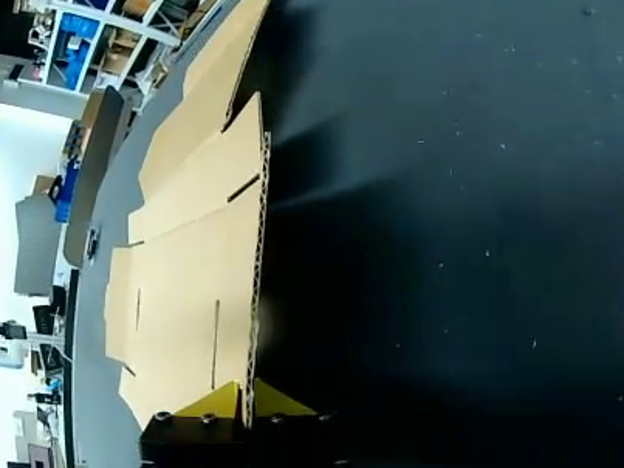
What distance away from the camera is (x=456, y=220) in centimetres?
10.3

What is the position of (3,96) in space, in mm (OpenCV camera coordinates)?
(-3134, -1650, 2081)

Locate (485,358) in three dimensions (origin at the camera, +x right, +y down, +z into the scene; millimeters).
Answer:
(54, 35, 84)

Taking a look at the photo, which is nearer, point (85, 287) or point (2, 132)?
point (85, 287)

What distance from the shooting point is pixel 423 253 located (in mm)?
109

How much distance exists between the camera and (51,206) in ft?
7.76

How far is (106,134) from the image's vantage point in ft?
6.02

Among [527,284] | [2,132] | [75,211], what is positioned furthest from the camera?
[2,132]

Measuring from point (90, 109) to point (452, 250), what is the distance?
101.25 inches

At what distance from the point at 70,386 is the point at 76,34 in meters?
2.87

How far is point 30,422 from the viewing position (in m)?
1.87

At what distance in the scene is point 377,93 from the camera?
13.9cm

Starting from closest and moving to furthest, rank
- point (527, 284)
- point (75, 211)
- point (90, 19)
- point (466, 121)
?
point (527, 284)
point (466, 121)
point (75, 211)
point (90, 19)

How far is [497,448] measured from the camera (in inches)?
2.77

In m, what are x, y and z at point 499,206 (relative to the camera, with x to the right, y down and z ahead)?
(0.061, -0.010, 0.093)

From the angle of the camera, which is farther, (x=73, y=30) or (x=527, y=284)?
(x=73, y=30)

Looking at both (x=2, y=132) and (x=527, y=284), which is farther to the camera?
(x=2, y=132)

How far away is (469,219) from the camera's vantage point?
9.9cm

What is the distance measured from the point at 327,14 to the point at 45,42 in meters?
3.44

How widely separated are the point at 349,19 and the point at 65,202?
92.37 inches

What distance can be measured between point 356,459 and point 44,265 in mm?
3290

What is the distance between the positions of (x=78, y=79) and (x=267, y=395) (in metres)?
3.77

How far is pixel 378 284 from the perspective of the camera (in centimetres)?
11.8
